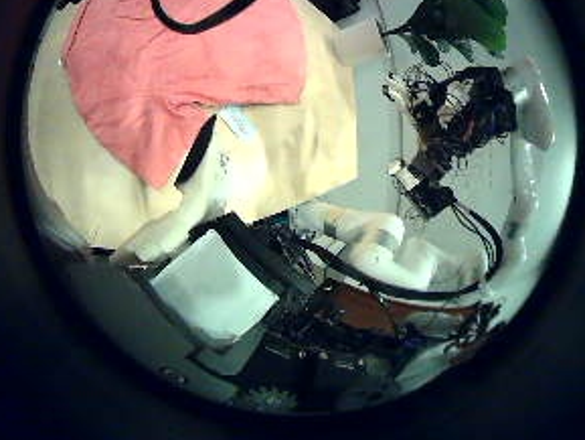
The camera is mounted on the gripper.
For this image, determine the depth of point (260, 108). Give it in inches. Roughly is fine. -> 11 inches
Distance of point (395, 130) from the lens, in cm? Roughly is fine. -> 79 centimetres
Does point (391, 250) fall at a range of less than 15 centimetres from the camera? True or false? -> false
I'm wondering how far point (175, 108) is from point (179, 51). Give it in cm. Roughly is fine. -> 11 centimetres
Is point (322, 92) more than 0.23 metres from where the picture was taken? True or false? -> true
